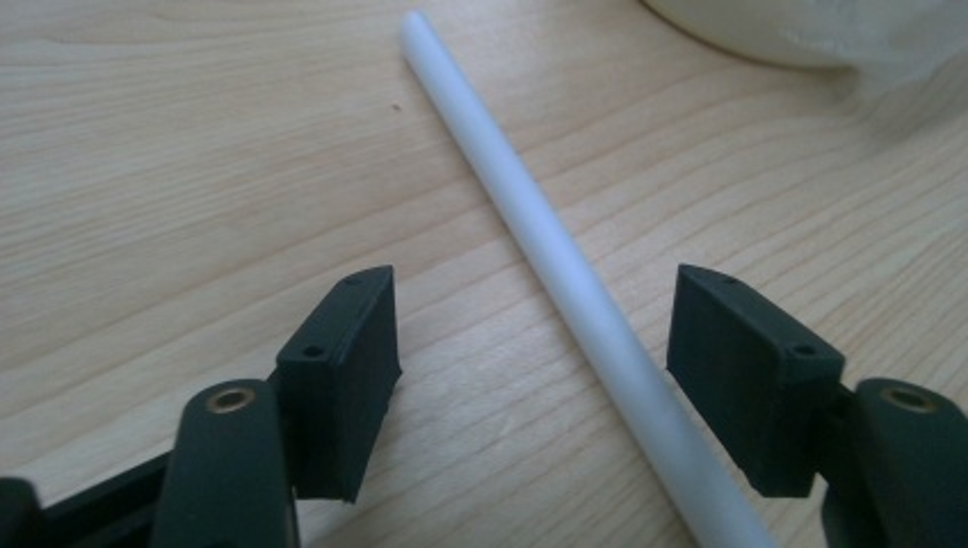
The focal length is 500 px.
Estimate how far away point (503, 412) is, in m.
0.115
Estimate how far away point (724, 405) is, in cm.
8.0
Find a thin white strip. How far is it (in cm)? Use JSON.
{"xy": [718, 512], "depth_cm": 8.3}
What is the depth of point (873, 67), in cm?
16.9
